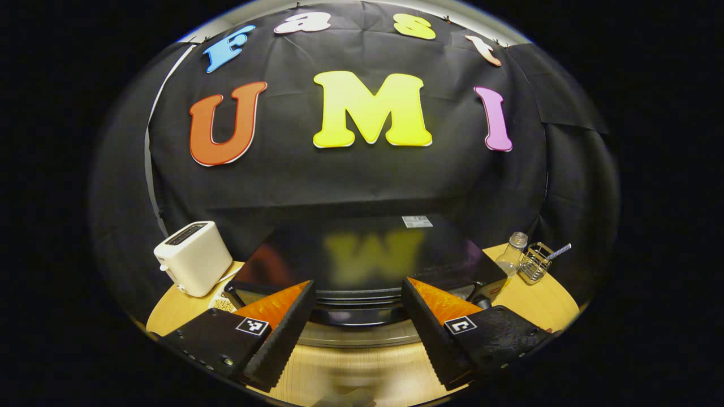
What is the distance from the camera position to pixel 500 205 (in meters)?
0.554

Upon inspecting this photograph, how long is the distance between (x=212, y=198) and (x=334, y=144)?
1.354 ft

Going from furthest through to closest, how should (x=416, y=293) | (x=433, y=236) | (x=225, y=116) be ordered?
(x=225, y=116) > (x=433, y=236) > (x=416, y=293)

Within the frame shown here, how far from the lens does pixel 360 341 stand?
19.8 centimetres

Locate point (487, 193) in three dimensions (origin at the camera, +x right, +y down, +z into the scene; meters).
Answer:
(0.453, -0.057, 0.530)

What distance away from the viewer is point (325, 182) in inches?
18.44

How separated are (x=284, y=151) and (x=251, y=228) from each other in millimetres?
270

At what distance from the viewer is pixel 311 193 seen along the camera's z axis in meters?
0.471

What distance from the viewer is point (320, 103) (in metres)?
0.406

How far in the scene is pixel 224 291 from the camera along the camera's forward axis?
0.136 meters

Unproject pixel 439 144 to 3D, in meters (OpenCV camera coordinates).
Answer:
(0.235, -0.211, 0.471)

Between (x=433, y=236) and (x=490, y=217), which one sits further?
(x=490, y=217)

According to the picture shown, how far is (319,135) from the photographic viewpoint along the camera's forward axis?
43.1 centimetres

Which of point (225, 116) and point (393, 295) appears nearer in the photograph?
point (393, 295)

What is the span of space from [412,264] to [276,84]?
589mm

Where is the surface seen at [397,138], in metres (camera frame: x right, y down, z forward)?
(0.102, -0.215, 0.456)

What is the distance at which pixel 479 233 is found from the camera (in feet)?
1.907

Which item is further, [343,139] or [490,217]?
[490,217]

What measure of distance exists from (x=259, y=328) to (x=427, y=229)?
10.05 inches

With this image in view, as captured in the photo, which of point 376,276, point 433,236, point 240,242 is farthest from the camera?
point 240,242

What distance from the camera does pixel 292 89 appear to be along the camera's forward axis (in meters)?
0.376

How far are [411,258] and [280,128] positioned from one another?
0.465 metres

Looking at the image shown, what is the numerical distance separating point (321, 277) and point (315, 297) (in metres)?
0.031
